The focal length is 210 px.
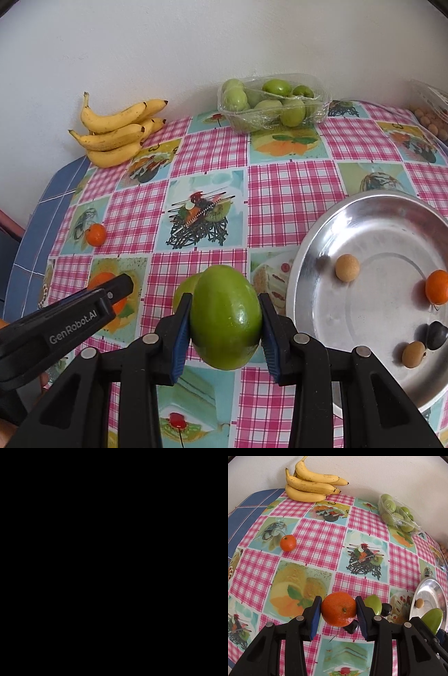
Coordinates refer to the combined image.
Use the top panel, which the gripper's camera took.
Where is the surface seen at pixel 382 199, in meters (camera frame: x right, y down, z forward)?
(0.172, -0.030, 0.182)

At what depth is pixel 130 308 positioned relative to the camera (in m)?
0.23

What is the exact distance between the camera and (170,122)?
0.45 meters

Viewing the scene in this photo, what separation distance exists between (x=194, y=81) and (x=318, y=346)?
1.539 feet

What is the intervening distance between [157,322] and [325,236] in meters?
0.20

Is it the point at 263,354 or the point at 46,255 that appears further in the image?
the point at 46,255

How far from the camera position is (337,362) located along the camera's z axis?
61mm

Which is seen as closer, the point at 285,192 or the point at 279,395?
the point at 279,395

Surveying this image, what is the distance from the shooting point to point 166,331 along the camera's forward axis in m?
0.08

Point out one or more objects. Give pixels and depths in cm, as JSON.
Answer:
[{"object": "bowl", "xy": [316, 241], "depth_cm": 18.3}, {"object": "big green mango", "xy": [225, 321], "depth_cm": 8.5}]

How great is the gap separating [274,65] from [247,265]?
37.9 centimetres

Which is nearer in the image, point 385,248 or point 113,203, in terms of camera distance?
point 385,248

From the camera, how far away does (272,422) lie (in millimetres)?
126

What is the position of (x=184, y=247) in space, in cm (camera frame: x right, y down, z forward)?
(-4.8, 2.8, 25.4)

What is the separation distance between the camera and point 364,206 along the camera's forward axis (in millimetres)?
189

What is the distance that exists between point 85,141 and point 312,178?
17.96 inches

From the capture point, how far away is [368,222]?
0.640ft

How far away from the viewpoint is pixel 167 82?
0.37m
